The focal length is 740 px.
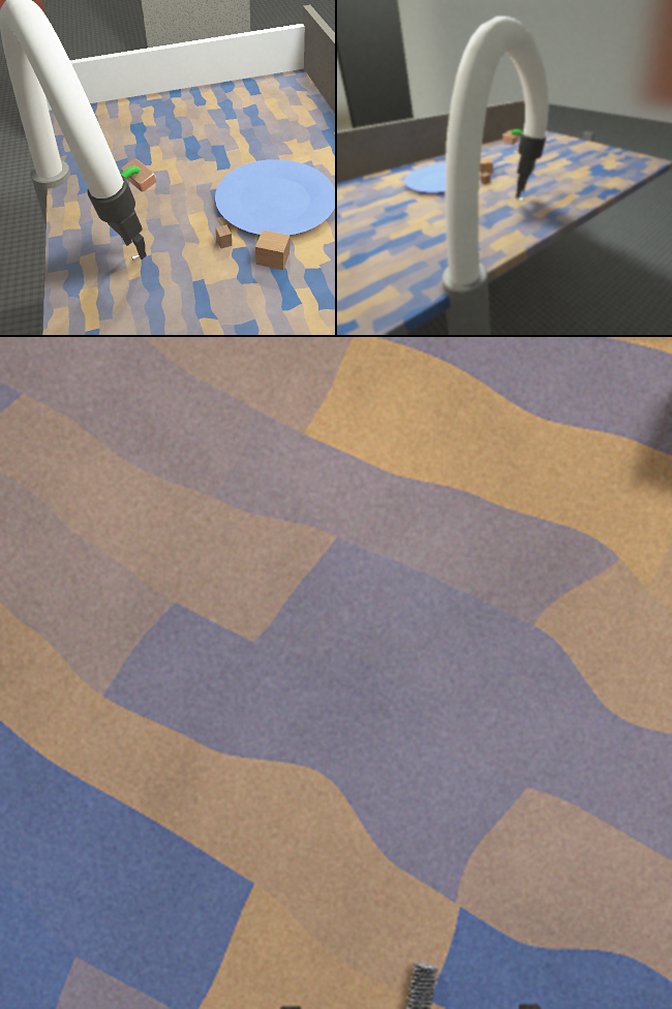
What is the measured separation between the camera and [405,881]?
0.173 meters

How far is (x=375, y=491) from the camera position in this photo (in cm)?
20.2

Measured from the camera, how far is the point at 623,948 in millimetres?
162

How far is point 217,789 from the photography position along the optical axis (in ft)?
0.610

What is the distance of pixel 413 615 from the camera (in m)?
0.191
